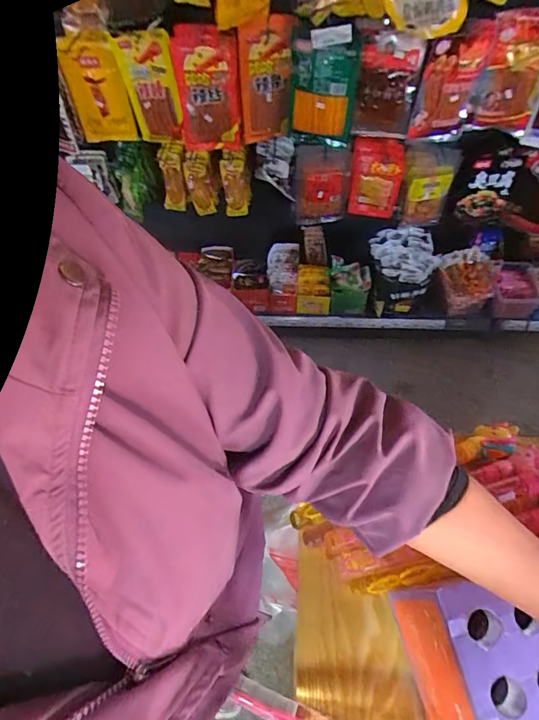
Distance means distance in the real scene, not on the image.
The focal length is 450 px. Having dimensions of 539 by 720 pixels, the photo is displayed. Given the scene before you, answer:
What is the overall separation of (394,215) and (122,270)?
1.47m

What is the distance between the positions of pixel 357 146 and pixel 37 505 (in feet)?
4.70

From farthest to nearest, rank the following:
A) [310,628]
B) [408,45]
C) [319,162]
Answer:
1. [319,162]
2. [408,45]
3. [310,628]

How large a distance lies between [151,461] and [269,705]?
41.7cm

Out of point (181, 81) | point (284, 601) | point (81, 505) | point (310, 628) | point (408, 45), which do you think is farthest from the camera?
point (181, 81)

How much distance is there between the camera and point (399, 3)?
115.6 centimetres

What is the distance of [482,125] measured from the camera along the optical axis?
4.119ft

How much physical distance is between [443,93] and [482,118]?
168 mm

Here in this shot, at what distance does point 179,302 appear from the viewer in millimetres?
246

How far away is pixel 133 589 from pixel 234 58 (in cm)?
134.6

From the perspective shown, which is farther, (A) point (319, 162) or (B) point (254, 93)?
(A) point (319, 162)

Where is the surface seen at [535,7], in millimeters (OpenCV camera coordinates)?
(614, -813, 1029)

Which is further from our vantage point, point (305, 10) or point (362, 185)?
point (362, 185)

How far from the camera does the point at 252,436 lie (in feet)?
0.96

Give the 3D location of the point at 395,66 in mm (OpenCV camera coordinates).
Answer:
(323, -755, 1145)

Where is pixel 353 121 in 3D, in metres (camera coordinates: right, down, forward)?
(0.244, -0.690, 1.292)

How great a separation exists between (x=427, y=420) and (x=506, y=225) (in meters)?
1.44

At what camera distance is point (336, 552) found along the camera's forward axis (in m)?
0.55

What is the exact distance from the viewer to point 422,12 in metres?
1.07

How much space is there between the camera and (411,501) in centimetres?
31.0

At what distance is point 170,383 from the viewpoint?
0.760 feet

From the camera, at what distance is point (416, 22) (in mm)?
1101
